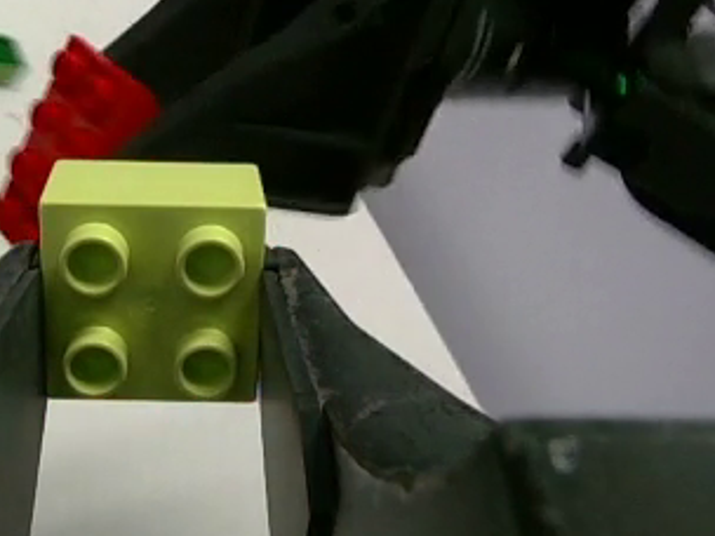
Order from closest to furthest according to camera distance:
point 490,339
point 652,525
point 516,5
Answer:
point 652,525, point 516,5, point 490,339

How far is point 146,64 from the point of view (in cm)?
26.9

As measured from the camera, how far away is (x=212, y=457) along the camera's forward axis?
61.9 cm

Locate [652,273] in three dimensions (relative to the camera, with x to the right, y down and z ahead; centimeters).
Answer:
(24.9, 0.2, 85.5)

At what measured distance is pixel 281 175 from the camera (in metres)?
0.271

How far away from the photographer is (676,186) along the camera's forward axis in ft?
1.101

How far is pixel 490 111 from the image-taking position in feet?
3.053

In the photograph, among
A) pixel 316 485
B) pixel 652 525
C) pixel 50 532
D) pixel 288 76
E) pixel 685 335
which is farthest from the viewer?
pixel 685 335

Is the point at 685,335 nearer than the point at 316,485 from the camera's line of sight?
No

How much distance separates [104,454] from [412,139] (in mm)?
356

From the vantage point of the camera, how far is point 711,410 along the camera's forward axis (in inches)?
32.93

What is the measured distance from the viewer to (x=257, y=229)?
13.0 centimetres

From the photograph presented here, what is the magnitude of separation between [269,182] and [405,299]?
634mm

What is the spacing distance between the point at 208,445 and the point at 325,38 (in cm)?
42.3

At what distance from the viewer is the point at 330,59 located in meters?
0.252

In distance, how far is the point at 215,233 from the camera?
0.126 meters

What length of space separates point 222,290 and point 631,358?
78.5cm

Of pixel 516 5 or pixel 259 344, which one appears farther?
pixel 516 5

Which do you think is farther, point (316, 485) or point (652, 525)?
point (316, 485)

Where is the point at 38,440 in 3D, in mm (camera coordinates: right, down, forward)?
(-46, 25, 132)

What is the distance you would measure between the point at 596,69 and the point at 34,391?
26.6cm

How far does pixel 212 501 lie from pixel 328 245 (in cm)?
31.1

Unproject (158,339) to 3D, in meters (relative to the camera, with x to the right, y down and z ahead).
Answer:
(-0.029, 0.010, 0.133)
